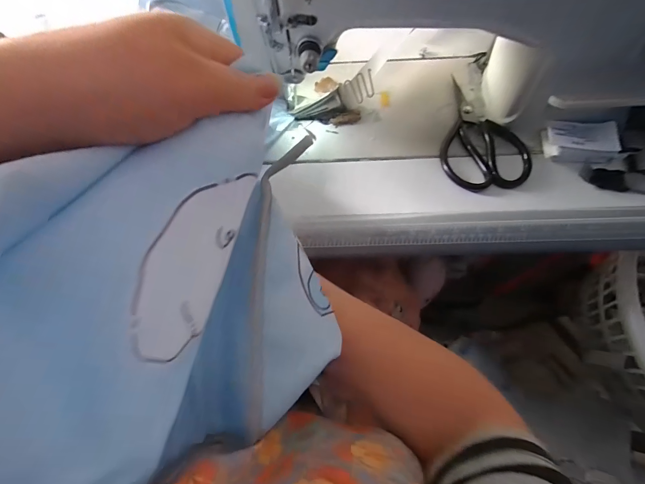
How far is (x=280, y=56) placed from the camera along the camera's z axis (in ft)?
1.088

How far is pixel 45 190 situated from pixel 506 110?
45.0 centimetres

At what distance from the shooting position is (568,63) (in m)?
0.339

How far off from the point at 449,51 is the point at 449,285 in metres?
0.815

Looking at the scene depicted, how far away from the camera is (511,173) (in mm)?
380

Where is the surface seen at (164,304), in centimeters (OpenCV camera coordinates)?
(-7.7, 3.0, 15.5)

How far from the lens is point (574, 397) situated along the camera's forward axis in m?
0.769

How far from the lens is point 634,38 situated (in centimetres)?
28.9

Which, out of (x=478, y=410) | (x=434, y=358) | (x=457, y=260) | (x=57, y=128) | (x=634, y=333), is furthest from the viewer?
(x=457, y=260)

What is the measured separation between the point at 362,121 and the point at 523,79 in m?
0.187

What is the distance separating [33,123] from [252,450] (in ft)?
0.723

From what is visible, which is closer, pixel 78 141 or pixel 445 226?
pixel 78 141

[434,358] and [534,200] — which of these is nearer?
[434,358]

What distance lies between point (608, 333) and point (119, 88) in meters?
0.694

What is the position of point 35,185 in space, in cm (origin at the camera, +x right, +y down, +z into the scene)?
(-10.9, -2.2, 12.1)

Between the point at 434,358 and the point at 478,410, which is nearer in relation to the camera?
the point at 478,410

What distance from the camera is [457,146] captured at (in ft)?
1.329

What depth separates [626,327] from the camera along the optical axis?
0.454m

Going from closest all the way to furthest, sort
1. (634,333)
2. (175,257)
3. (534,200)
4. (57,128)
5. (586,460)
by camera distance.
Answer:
(57,128)
(175,257)
(534,200)
(634,333)
(586,460)

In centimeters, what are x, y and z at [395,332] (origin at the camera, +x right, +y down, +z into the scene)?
(6.7, 8.3, 28.9)

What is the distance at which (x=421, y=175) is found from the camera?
0.393 meters

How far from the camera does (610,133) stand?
36.9cm

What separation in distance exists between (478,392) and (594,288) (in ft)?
1.559
